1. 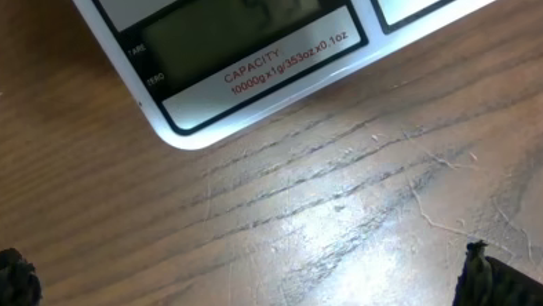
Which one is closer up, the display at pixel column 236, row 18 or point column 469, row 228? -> The display at pixel column 236, row 18
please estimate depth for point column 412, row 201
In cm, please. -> 17.4 cm
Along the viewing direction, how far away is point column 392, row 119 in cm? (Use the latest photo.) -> 16.4 cm
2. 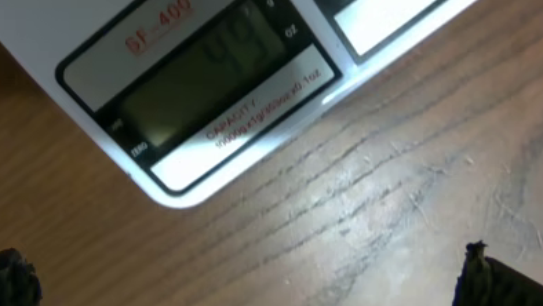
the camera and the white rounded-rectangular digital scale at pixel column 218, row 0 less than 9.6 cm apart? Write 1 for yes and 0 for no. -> 0
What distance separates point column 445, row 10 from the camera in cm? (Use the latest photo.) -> 13.6 cm
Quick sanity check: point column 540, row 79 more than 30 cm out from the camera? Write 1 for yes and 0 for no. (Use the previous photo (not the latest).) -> 0
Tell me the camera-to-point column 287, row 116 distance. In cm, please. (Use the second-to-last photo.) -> 16.2 cm
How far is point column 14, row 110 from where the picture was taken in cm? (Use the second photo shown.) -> 15.1 cm
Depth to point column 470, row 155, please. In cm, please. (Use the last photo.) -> 16.9 cm
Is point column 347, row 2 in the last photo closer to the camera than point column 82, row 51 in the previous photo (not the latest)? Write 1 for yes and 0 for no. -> 1
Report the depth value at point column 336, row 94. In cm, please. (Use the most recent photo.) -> 14.2 cm
